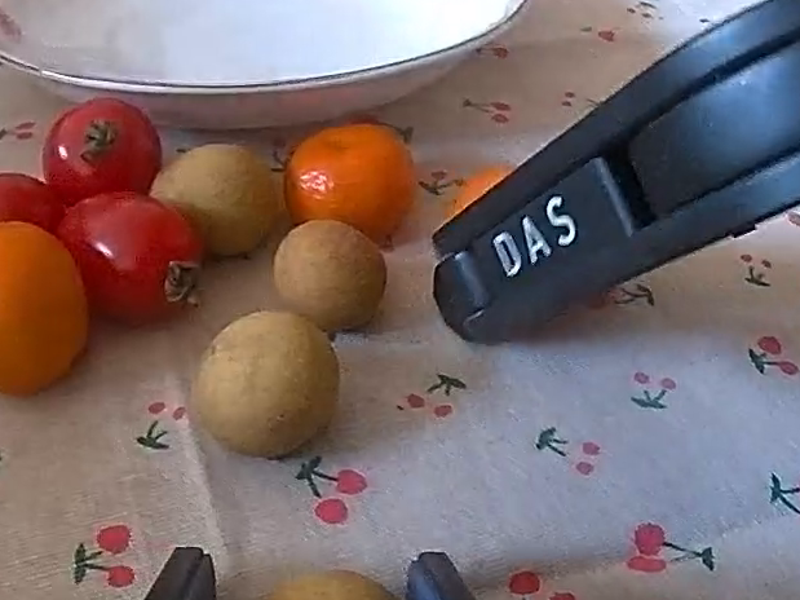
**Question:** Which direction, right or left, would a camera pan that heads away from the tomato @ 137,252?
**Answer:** right

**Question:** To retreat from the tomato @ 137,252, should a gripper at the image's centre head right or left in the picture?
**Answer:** right

